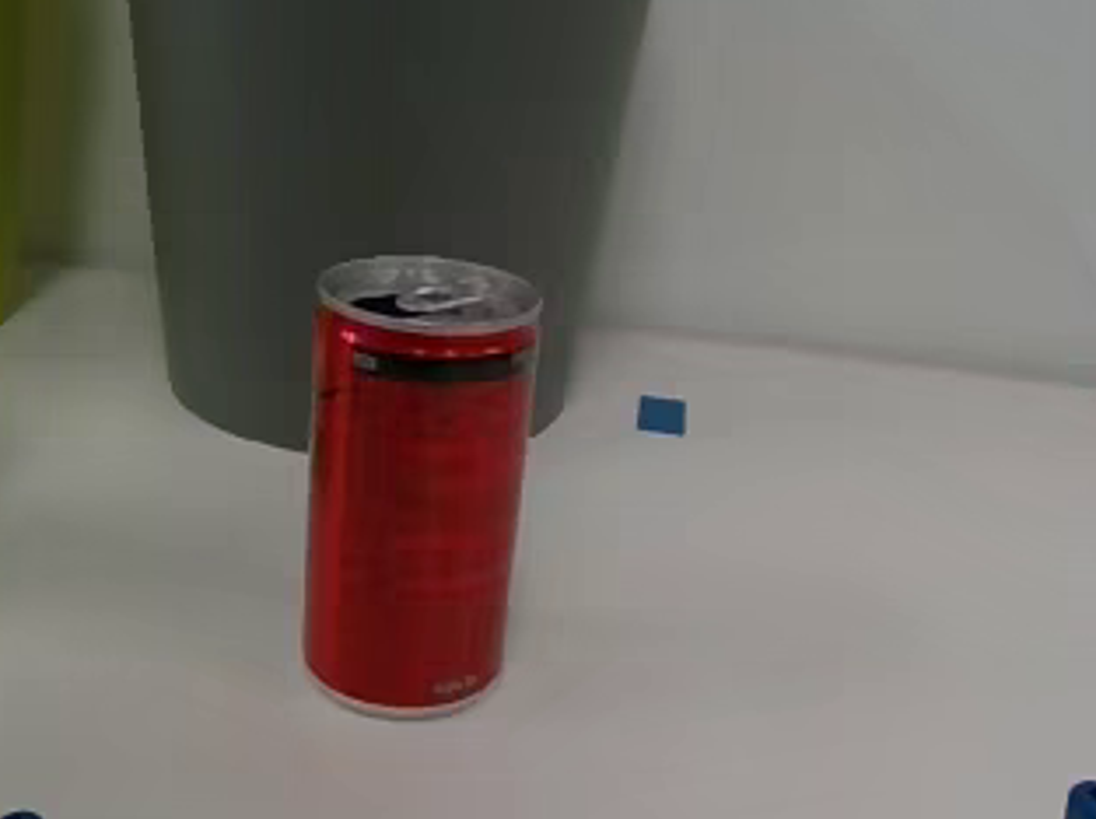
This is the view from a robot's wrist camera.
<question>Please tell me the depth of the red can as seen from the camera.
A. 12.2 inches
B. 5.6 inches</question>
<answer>A</answer>
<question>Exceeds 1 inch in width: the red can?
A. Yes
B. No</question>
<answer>A</answer>
